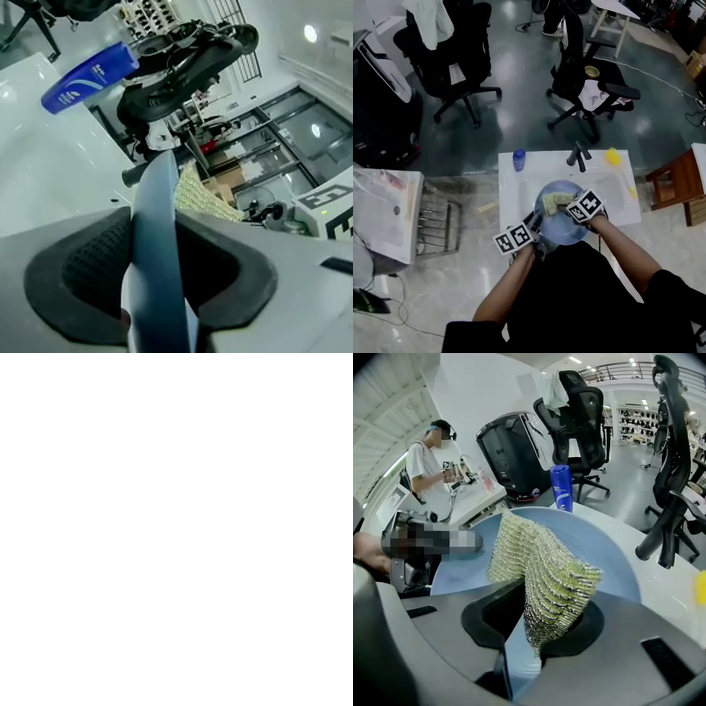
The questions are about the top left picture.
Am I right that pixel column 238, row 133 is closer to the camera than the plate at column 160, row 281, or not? No.
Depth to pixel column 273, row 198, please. About 4.16 metres.
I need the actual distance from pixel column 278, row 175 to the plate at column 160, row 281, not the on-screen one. About 4.92 metres.
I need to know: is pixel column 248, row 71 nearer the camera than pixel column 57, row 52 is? No.
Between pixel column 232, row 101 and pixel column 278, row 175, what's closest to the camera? Pixel column 278, row 175.
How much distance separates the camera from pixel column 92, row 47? About 1.53 metres.
